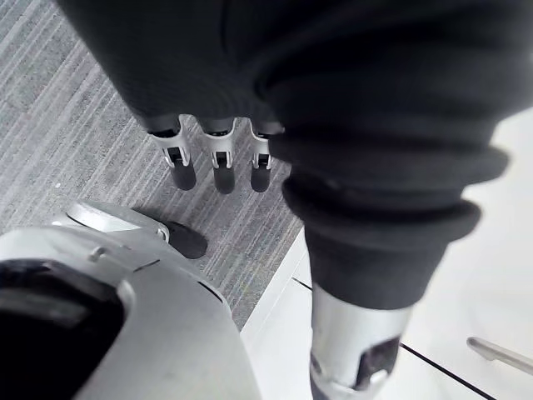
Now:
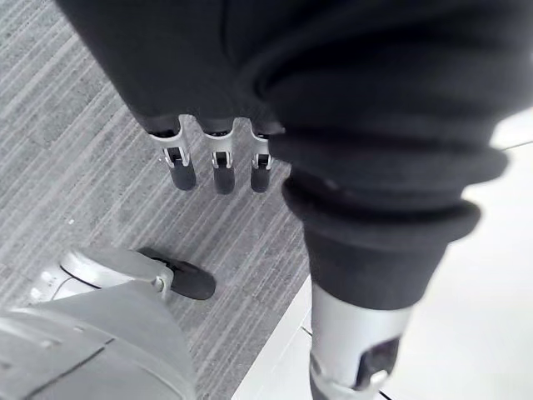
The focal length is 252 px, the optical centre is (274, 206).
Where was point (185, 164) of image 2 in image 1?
on the gripper
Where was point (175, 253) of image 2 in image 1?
[164, 214]
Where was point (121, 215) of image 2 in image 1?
[106, 177]
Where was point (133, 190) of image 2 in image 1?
[116, 151]
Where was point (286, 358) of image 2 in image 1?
[280, 309]
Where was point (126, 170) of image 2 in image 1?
[106, 130]
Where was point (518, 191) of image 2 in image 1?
hidden
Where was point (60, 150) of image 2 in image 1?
[39, 113]
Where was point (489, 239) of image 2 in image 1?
hidden
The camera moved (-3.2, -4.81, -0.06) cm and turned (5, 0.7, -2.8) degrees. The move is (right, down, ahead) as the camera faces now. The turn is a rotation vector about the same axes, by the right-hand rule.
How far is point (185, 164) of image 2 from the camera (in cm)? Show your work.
In image 1: it moves with the camera, so can't triangulate
Depth ≈ 18.9 cm
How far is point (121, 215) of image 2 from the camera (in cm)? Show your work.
In image 1: (106, 177)
Lens distortion: small
Corrected for the turn = (106, 177) rotated by (-5, -0.7, 2.8) degrees = (104, 191)
Shift in y = 191 − 215 = -24 px
Pixels from centre = 191 − 206 = -15 px
Depth = (focal length × move down − pixels from centre × move ahead) ÷ shift = (252 × (-4.81) − (-15) × (-0.06)) ÷ (-24) = (-1212.12 − 0.9) ÷ (-24) = -1213.02 ÷ (-24) = 50.5 cm
